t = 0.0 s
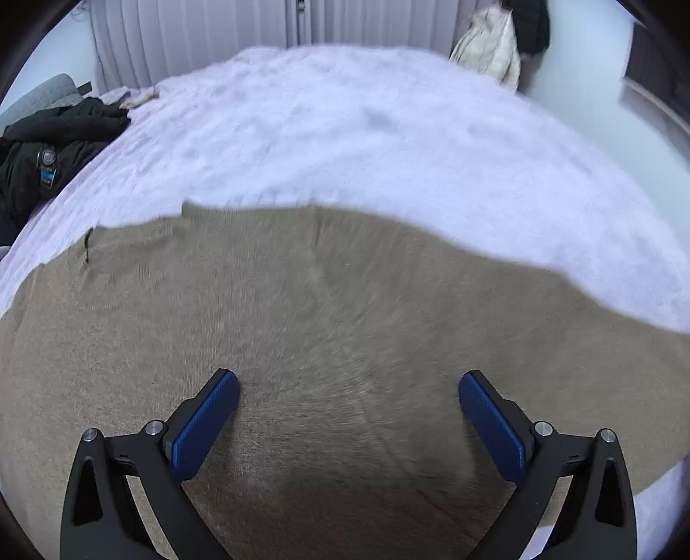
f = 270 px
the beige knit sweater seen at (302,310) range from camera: 11.9 centimetres
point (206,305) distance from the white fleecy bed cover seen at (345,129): 21.0 centimetres
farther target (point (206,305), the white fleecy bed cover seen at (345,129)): the white fleecy bed cover seen at (345,129)
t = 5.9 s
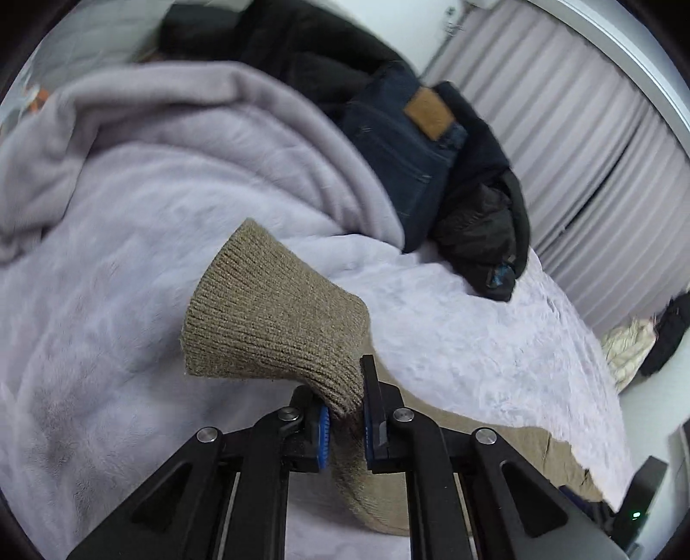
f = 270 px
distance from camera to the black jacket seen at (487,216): 41.2 centimetres
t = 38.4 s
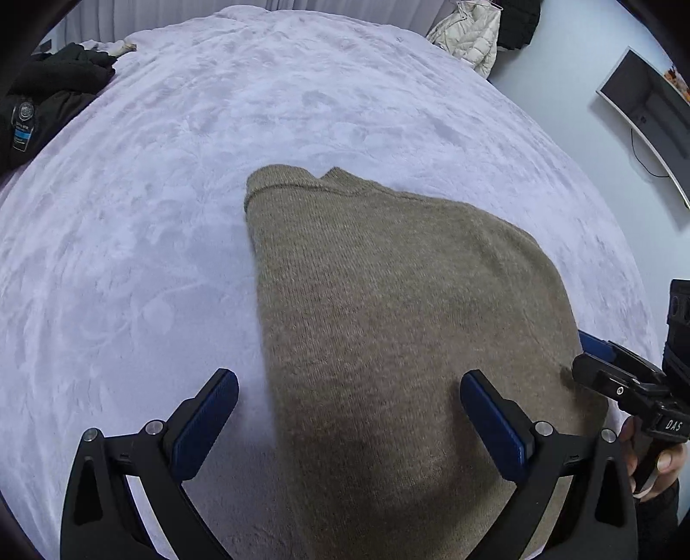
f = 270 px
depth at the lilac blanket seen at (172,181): 16.2 centimetres
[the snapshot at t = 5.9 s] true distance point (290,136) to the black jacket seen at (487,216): 35.4 centimetres
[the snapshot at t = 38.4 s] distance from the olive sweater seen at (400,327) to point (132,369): 15.4 centimetres
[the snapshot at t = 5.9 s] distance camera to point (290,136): 25.3 centimetres
